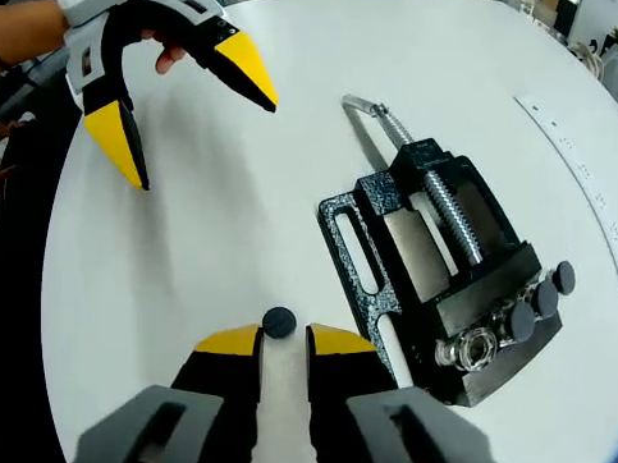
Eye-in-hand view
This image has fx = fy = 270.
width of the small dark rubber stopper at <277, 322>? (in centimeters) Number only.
1.8

